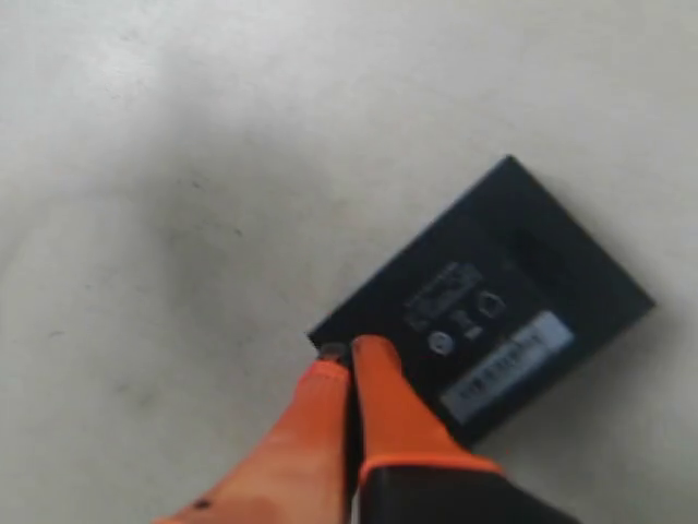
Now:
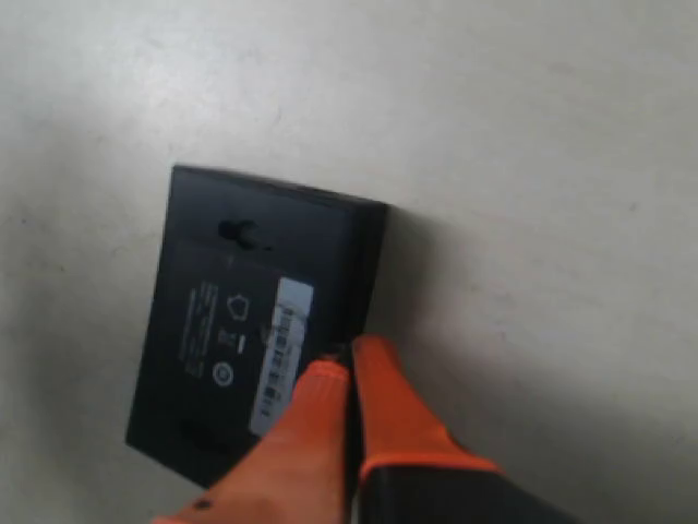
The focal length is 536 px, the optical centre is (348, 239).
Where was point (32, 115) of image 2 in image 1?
[210, 80]
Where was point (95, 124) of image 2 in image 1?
[284, 93]
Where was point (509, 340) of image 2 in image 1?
out of view
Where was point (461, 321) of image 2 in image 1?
[673, 282]
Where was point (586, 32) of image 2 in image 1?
out of view
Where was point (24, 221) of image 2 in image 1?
[193, 182]
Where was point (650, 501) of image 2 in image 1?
out of view
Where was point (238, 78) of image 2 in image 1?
[448, 57]
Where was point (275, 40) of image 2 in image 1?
[491, 25]
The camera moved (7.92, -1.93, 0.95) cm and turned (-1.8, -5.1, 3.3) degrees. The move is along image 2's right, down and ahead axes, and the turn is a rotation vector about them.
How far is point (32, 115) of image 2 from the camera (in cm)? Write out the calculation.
In image 1: (210, 80)
Lens distortion: small
With the camera's turn undone = (210, 80) rotated by (1.8, 5.1, -3.3) degrees = (250, 72)
Shift in x = 250 - 32 = 218 px
Pixels from centre = 250 - 348 = -98 px
Depth = (focal length × move right - pixels from centre × move ahead) / shift = (536 × 7.92 - (-98) × 0.95) / 218 = (4245.12 - (-93.1)) / 218 = 4338.22 / 218 = 19.9 cm
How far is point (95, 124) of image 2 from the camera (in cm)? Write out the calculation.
In image 1: (284, 93)
Lens distortion: small
With the camera's turn undone = (284, 93) rotated by (1.8, 5.1, -3.3) degrees = (323, 78)
Shift in x = 323 - 95 = 228 px
Pixels from centre = 323 - 348 = -25 px
Depth = (focal length × move right - pixels from centre × move ahead) / shift = (536 × 7.92 - (-25) × 0.95) / 228 = (4245.12 - (-23.75)) / 228 = 4268.87 / 228 = 18.7 cm
